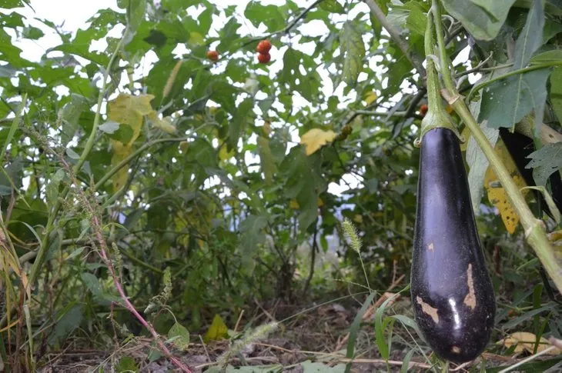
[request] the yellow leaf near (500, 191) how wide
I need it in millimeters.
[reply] Approx. 49 mm
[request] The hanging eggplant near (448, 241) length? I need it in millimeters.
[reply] Approx. 312 mm
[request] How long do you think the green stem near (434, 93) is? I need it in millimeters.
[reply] Approx. 129 mm
